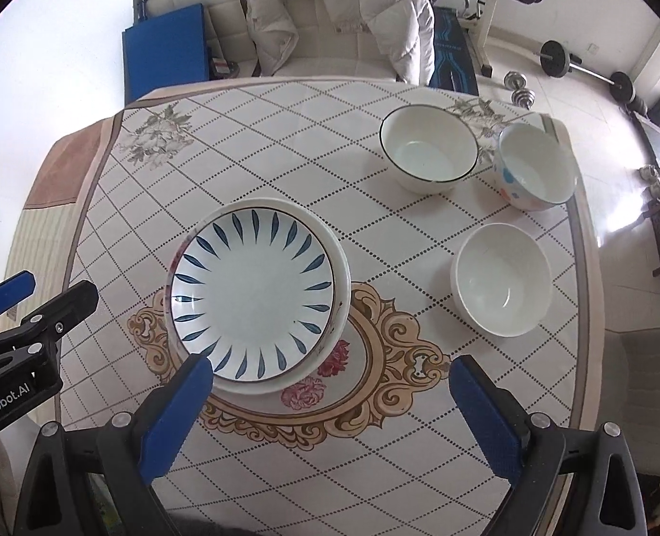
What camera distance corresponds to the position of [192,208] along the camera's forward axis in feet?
1.204

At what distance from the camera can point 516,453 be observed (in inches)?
2.23

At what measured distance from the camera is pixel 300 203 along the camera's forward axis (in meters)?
0.351

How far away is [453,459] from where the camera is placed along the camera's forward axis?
25.8 cm

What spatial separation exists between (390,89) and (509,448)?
1.515 ft

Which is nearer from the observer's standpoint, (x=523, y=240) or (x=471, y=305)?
(x=523, y=240)

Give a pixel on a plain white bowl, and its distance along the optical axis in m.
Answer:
(502,279), 0.301 m

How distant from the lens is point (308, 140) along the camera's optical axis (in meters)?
0.374

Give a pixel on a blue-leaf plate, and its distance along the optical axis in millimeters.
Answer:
(256, 296), 305 millimeters

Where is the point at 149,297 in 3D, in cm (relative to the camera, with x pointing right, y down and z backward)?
(-24.1, 3.8, -34.2)

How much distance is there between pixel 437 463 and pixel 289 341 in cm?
21.6

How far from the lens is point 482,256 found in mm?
303

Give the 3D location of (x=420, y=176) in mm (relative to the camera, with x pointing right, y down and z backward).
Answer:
(111, -113, -339)

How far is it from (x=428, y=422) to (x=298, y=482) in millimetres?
160

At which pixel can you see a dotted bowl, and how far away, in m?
[535, 167], 0.318 m

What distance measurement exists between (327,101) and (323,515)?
55.4 cm

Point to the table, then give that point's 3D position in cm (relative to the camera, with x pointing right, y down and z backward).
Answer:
[284,451], at (-5.0, 20.3, -27.9)

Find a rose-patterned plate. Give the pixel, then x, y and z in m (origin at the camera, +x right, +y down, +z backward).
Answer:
(341, 300), at (0.010, 0.030, -0.273)

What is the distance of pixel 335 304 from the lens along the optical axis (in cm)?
27.1

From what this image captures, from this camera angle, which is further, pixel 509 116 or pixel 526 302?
pixel 509 116

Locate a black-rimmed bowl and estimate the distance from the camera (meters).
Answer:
(428, 152), 0.348 meters

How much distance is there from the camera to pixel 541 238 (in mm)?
309
